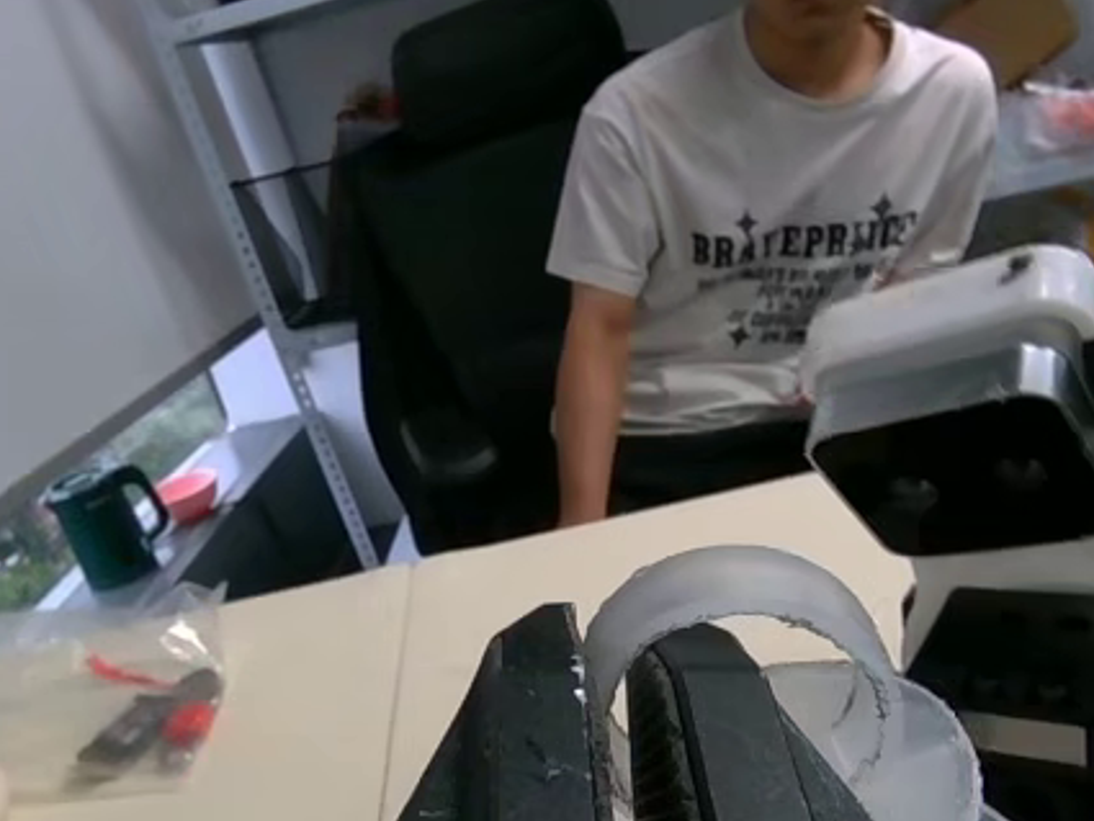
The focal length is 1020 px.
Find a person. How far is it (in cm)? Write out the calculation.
Location: (773, 196)
Endpoints: (560, 472), (891, 19)
Size in the image = sqrt((891 - 560)^2 + (472 - 19)^2) = 561 px
Physical size: about 56.5 cm
Depth = focal length * physical size / size in the image = 1020 * 56.5 / 561 = 102.7 cm
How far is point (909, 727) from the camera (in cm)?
10.3
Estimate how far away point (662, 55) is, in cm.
101.6
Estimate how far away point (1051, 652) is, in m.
0.17
